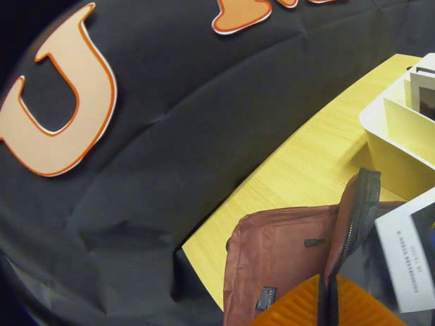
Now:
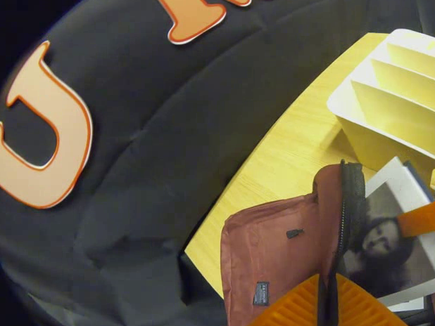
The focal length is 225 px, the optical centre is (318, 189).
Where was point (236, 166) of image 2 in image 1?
[250, 169]
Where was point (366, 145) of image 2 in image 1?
[387, 166]
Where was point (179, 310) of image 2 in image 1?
[167, 306]
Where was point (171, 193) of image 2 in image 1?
[180, 185]
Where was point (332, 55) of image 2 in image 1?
[361, 72]
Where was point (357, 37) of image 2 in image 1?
[386, 57]
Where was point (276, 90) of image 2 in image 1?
[303, 98]
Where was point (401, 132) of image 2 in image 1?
[425, 155]
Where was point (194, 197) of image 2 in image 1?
[203, 194]
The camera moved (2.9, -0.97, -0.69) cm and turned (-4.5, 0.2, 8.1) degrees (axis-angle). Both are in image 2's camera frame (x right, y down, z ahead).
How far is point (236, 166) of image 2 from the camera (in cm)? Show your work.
Match in image 1: (250, 169)
Lens distortion: small
Without the rotation = (250, 169) rotated by (4.5, -0.2, -8.1) degrees = (245, 161)
Parallax in x = 245 - 236 = 9 px, too small to triangulate
Depth ~ 56.9 cm
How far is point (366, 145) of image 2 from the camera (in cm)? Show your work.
Match in image 1: (387, 166)
Lens distortion: too large to triangulate
Depth ~ 37.7 cm
